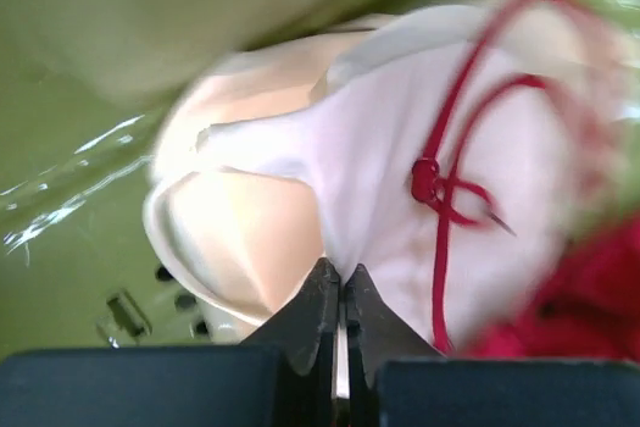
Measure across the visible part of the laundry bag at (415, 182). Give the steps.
Physical span ≈ 22.1 cm
Edges: (146, 229), (623, 147)
Span in the image = √((623 − 146)² + (229 − 147)²) = 484 px
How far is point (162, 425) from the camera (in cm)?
3.1
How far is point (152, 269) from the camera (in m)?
0.227
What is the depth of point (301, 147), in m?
0.145
